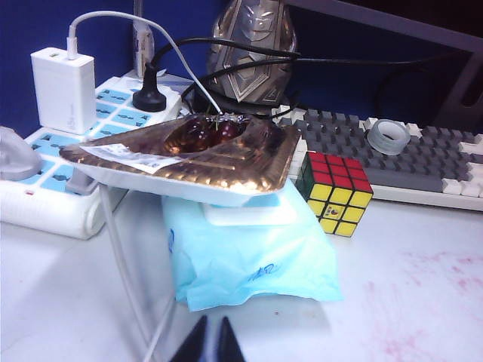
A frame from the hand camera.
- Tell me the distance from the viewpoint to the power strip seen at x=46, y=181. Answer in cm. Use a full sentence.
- Looking through the camera, the power strip seen at x=46, y=181 is about 27.2 centimeters away.
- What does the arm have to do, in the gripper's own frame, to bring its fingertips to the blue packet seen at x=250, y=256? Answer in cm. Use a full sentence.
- The TCP reaches the blue packet seen at x=250, y=256 after a tool-frame translation of 1.0 centimeters right, 7.7 centimeters down and 11.3 centimeters forward.
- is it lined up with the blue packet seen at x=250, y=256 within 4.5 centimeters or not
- No.
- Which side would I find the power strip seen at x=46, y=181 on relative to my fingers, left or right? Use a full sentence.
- The power strip seen at x=46, y=181 is positioned to the gripper's left.
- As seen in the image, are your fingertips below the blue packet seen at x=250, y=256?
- Yes.
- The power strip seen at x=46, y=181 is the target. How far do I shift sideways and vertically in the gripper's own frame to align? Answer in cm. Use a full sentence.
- To center the power strip seen at x=46, y=181 on the tool axis, the gripper moves 15.1 centimeters left and 5.2 centimeters down.
